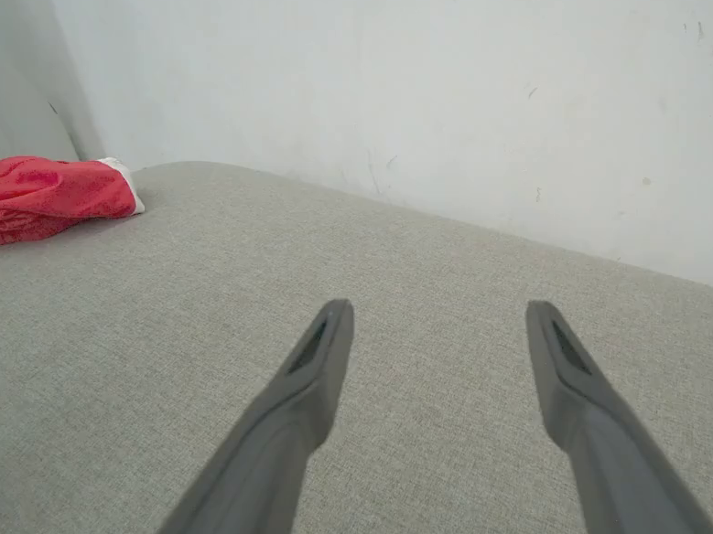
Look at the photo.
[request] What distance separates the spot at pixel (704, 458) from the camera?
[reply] 21.9 centimeters.
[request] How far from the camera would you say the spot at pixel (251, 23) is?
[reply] 70.1 centimeters.
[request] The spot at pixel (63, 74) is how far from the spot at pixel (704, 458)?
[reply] 127.2 centimeters.
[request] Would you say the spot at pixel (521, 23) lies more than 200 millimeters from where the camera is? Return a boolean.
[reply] True
